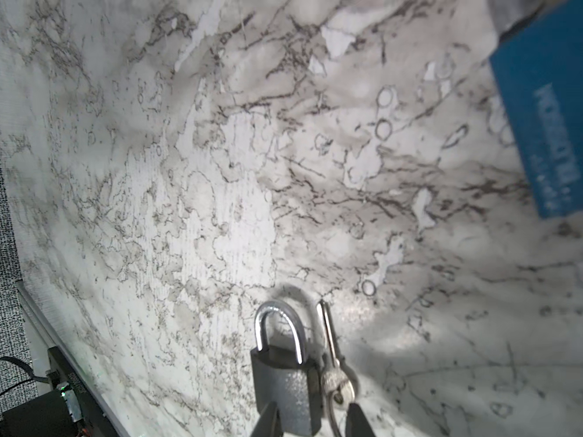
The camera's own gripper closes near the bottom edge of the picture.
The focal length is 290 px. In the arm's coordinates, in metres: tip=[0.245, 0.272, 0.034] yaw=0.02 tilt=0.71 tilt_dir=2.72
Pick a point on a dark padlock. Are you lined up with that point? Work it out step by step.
Dark padlock: pixel (284, 370)
Going straight down, the gripper lands at: (346, 386)
Offset right in the image ≈ -0.023 m
Offset up in the image ≈ 0.002 m
Image right, in the arm's axes = (cos(yaw), sin(yaw)) = (cos(0.02), sin(0.02)) = (1.000, 0.020)
Image up, in the arm's axes = (-sin(yaw), cos(yaw)) = (-0.020, 1.000)
Move = offset right · image right + offset up · image up = -0.023 · (1.000, 0.020) + 0.002 · (-0.020, 1.000) = (-0.023, 0.002) m
Goal = tip + move = (0.245, 0.272) + (-0.023, 0.002) = (0.222, 0.274) m
Distance to move = √((-0.023)² + 0.002²) = 0.023 m
Lined up (within 0.02 m)? 0.023 ≥ 0.02, so no
